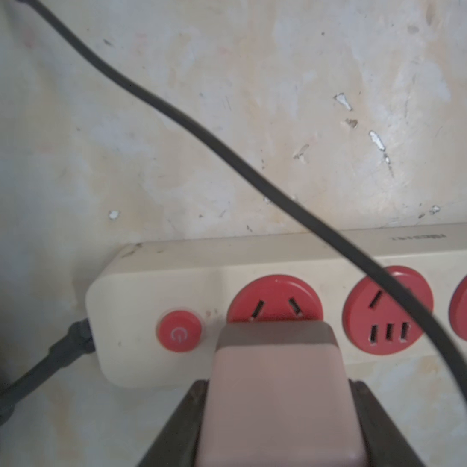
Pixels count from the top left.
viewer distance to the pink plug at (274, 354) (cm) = 8
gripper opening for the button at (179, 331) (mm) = 15
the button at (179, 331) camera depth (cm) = 10
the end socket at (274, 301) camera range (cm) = 10
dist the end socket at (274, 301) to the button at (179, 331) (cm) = 3
